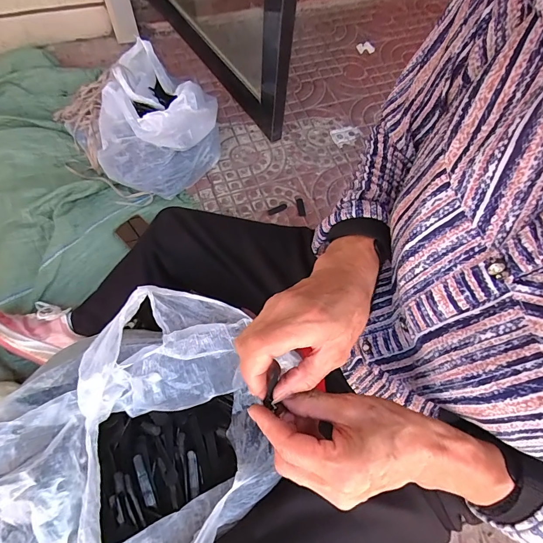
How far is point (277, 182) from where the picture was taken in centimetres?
102.4

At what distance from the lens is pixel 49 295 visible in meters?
0.80

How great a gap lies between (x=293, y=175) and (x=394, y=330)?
797 millimetres

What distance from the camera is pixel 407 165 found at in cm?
34.7

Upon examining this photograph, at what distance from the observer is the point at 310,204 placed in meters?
0.99

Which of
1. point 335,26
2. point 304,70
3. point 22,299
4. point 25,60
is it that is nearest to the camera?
point 22,299

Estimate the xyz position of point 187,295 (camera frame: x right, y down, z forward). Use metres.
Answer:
(-0.109, 0.032, 0.451)

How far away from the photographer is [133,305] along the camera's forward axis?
1.384 ft

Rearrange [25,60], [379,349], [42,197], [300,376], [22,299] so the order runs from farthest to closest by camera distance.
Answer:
[25,60]
[42,197]
[22,299]
[379,349]
[300,376]

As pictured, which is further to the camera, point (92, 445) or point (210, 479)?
point (210, 479)

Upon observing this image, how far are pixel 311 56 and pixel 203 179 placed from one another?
748 millimetres

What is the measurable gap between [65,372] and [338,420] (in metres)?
0.33

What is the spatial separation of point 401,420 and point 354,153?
3.334 ft

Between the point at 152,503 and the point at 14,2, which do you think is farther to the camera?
the point at 14,2

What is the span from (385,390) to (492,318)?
6.72 inches

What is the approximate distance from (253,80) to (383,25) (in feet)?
2.37

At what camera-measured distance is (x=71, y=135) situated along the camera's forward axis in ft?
3.20

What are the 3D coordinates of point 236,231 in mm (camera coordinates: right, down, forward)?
(-59, -66, 581)

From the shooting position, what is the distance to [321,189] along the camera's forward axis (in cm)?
102.3

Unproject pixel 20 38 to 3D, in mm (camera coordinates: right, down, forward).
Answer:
(-840, -780, 1160)

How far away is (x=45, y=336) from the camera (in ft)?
2.31

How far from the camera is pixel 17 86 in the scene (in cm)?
102.2
